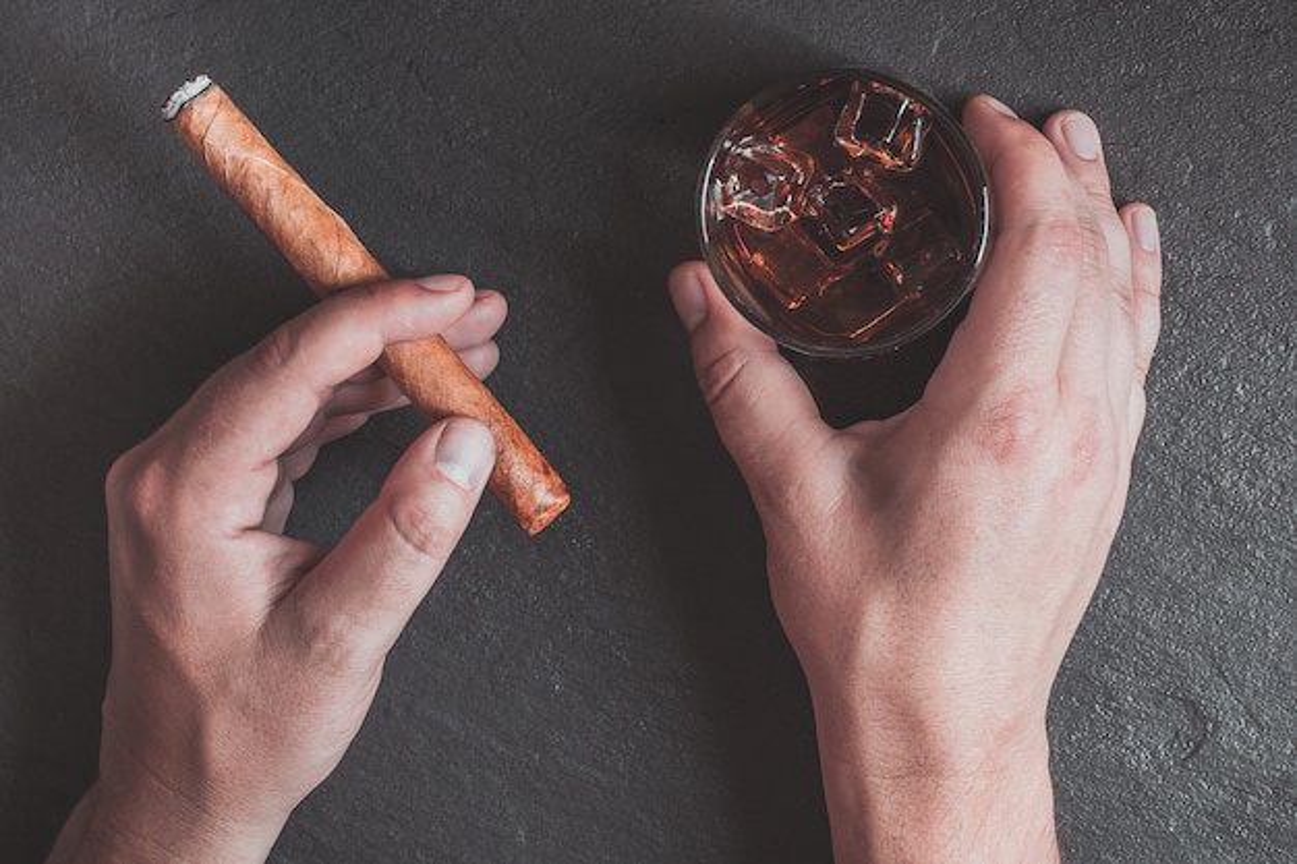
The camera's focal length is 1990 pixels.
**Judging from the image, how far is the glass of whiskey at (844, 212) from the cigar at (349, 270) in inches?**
5.3

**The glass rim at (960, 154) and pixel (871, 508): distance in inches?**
3.9

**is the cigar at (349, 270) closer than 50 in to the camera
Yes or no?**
yes

